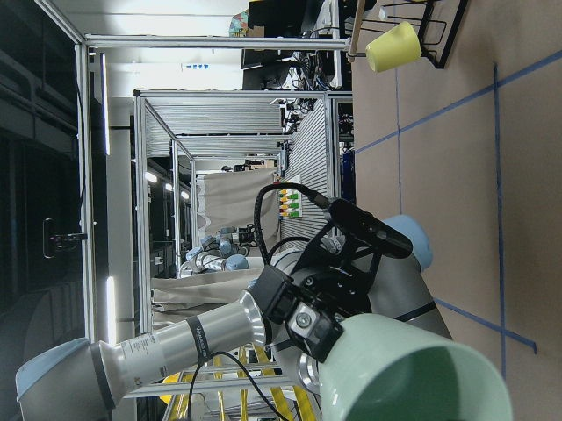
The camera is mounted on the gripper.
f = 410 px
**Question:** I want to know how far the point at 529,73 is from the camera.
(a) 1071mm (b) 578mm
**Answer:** b

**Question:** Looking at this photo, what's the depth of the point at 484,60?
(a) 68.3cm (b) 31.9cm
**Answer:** a

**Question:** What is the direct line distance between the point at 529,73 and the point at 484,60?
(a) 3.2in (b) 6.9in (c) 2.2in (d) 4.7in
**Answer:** d

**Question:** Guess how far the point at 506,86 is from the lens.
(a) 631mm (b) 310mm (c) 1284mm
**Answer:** a

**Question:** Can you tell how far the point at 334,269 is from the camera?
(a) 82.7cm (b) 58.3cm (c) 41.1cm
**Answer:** c

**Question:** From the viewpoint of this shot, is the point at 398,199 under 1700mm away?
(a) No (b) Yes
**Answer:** b

